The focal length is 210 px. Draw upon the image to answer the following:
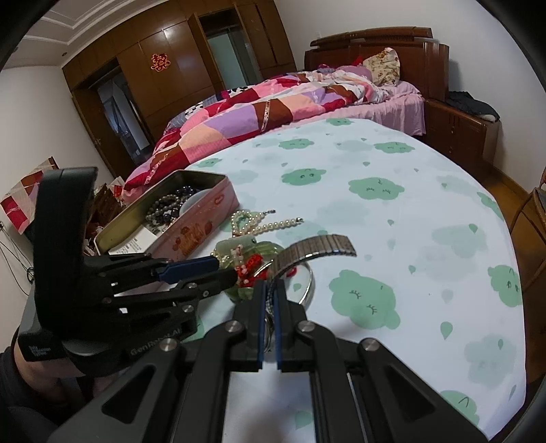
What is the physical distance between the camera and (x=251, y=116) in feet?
2.936

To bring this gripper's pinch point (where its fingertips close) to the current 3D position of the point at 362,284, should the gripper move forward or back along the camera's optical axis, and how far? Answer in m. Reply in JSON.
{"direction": "forward", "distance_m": 0.027}

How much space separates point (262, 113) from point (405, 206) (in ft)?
2.997

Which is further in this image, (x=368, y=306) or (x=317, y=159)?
(x=317, y=159)

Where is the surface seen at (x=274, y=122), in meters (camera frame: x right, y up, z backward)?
(0.041, 0.538, -0.915)

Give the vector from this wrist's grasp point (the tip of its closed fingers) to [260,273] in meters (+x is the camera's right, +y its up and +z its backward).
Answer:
(-0.007, 0.000, -0.057)

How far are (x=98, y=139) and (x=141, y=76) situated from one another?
121.6 centimetres

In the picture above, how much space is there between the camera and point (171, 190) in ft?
1.140

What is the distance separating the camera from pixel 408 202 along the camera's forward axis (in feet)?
0.645

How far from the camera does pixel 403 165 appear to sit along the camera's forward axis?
24.0 centimetres

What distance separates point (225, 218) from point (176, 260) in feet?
0.283

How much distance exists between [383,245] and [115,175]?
3.736 m

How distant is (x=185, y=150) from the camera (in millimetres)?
868

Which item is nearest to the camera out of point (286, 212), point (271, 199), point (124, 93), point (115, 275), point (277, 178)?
point (115, 275)

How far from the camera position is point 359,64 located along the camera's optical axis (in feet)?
4.000

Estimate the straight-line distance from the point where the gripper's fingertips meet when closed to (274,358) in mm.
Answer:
57

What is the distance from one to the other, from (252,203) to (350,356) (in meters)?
0.242

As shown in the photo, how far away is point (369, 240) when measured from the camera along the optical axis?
0.184 metres

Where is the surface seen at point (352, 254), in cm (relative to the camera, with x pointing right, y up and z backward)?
(4.2, -1.0, -9.6)

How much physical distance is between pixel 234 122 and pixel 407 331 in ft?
3.310

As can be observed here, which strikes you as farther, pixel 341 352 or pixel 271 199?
pixel 271 199

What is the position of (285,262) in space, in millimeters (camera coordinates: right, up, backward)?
(10, -15, -105)

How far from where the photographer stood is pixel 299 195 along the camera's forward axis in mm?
265

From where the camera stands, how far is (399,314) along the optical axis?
12.4 cm

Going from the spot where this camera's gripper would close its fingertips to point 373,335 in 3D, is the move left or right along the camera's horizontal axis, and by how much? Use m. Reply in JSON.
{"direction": "right", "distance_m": 0.075}

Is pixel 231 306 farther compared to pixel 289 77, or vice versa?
pixel 289 77

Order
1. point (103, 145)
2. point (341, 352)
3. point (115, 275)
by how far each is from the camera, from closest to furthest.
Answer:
1. point (341, 352)
2. point (115, 275)
3. point (103, 145)
